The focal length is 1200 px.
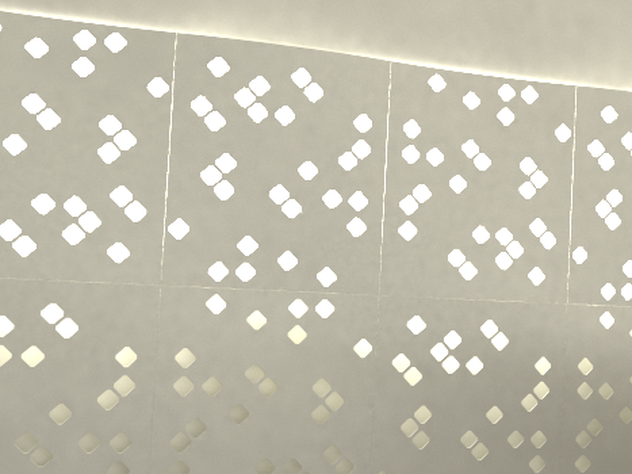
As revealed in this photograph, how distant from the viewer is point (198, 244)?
3.17 meters

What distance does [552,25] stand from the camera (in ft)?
11.7

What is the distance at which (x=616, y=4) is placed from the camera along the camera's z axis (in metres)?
3.64

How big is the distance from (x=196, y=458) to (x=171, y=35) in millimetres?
1087

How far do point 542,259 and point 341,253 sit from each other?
0.61 metres

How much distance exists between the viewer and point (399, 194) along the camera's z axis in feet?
10.9

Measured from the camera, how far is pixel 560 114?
138 inches

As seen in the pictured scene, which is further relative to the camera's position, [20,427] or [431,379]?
[431,379]

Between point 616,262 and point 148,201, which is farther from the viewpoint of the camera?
point 616,262

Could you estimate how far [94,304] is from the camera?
3.06 meters

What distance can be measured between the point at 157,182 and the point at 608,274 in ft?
4.50

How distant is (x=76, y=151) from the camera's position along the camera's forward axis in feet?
10.1

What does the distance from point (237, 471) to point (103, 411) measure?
1.24ft

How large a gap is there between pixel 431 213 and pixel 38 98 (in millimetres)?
1081

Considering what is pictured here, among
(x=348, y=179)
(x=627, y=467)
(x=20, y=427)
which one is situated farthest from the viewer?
(x=627, y=467)

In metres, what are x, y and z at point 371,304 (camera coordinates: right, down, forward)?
(0.15, 0.18, 3.30)

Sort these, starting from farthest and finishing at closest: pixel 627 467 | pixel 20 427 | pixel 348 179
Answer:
pixel 627 467
pixel 348 179
pixel 20 427

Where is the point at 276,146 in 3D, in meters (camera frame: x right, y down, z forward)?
(-0.10, -0.24, 3.22)

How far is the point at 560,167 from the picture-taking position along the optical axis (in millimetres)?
3496

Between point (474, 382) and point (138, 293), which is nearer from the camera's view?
point (138, 293)

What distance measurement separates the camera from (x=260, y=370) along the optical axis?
3264mm

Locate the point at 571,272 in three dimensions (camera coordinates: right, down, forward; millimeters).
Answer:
(756, 107, 3500)

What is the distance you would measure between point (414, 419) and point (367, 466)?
185 mm
